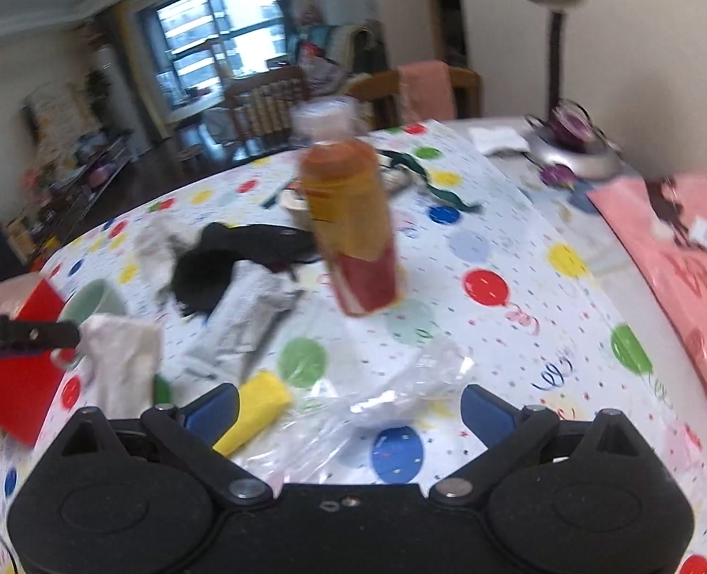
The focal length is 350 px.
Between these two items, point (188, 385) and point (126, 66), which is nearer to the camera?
point (188, 385)

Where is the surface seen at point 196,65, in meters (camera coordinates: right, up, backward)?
(-2.111, 3.048, -3.739)

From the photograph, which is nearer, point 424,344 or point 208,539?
point 208,539

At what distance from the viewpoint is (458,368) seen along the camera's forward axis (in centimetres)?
26.1

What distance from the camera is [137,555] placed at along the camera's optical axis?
0.105 ft

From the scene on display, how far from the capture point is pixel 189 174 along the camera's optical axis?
2796 mm

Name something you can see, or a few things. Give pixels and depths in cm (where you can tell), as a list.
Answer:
- yellow roll [256,411]: 24.9 cm
- pink bag [679,249]
- clear plastic bag [397,394]
- white cloth [120,357]: 24.1 cm

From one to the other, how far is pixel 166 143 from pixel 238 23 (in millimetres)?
1875

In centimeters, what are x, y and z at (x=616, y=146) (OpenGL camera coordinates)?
(49.5, 27.5, -48.5)

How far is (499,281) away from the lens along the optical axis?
322 mm

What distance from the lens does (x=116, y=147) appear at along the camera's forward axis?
127.67 inches

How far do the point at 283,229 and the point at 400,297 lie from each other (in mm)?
167

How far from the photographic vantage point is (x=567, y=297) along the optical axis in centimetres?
29.2

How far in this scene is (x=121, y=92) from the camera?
328.3cm

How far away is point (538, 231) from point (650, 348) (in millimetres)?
186

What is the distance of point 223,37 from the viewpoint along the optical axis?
11.656ft

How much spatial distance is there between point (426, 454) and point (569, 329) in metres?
0.168
